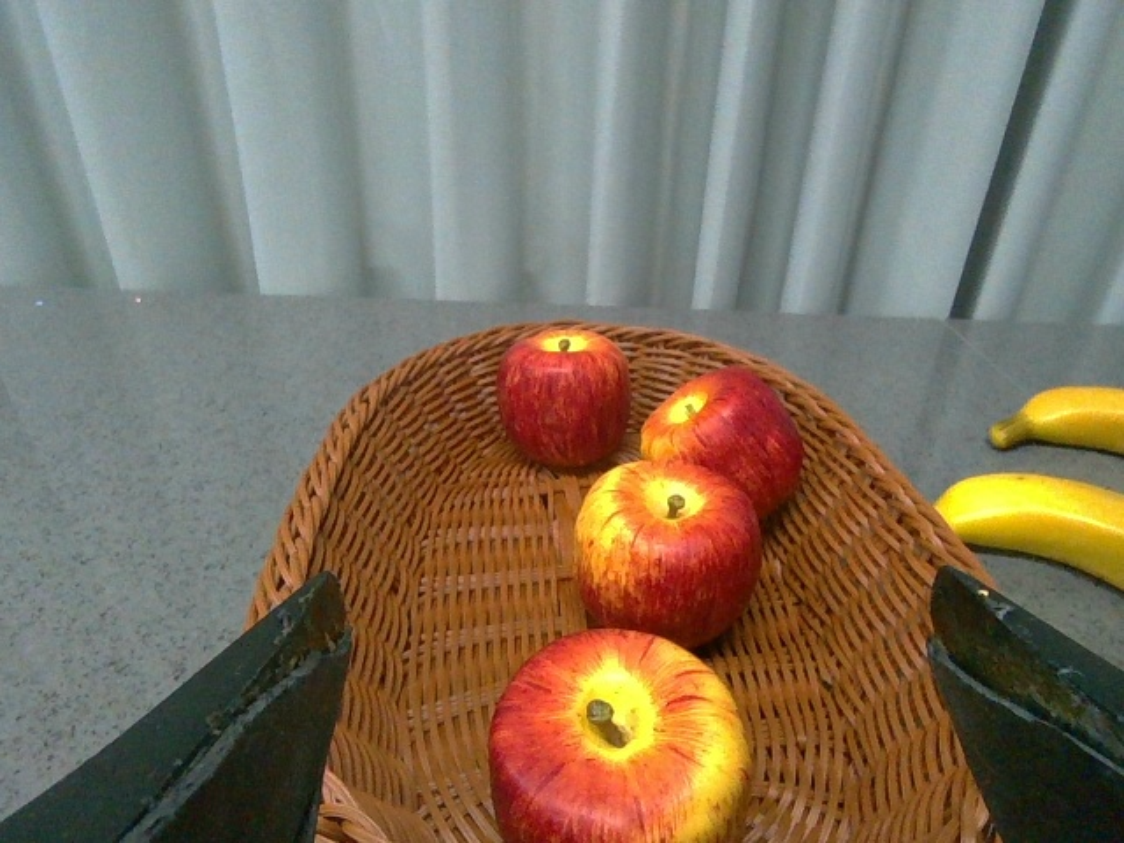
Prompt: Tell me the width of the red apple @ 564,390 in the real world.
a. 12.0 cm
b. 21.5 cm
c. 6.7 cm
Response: c

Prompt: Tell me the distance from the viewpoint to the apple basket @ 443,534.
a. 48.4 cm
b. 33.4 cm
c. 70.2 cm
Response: b

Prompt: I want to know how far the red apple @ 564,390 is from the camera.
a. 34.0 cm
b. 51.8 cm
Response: a

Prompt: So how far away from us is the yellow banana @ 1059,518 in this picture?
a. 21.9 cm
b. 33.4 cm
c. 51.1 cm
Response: b

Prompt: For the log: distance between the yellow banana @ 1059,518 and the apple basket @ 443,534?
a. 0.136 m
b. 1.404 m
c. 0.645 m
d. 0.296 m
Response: d

